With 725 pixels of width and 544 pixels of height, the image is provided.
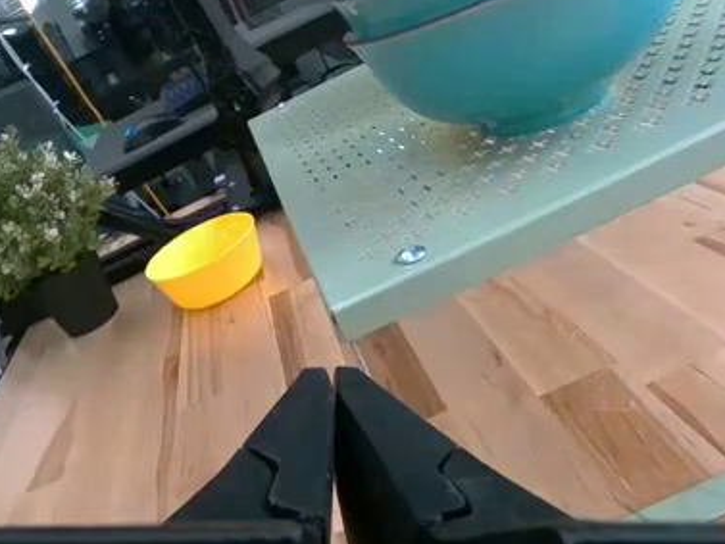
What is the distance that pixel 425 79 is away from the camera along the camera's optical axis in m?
0.21

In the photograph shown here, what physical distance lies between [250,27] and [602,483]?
1.17m

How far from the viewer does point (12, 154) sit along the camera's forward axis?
0.57 metres

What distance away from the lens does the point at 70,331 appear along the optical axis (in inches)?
25.64

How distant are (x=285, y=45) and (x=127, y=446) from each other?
33.93 inches

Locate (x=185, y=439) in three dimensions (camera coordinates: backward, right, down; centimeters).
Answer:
(-42.0, -12.4, 11.7)

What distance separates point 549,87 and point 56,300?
1.855 feet

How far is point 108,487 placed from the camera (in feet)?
1.32

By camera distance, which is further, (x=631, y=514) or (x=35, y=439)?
(x=35, y=439)

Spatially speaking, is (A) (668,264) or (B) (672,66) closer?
(B) (672,66)

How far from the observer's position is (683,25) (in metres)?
0.27

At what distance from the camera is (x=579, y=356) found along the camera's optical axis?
1.165ft

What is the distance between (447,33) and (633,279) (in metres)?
0.26

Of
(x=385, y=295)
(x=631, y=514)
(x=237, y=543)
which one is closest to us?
(x=237, y=543)

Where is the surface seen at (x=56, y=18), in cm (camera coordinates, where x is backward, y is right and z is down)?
(-317.9, -165.3, -137.7)

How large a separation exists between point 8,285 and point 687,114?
0.56 metres

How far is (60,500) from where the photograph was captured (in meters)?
0.41

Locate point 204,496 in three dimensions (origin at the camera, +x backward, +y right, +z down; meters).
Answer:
(-0.061, -0.016, 0.023)

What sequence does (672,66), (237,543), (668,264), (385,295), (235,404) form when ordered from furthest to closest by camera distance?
(235,404) → (668,264) → (672,66) → (385,295) → (237,543)

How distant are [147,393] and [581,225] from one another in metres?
0.41

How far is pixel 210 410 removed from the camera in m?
0.44

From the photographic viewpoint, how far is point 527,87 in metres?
0.20

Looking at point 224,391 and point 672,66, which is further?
point 224,391
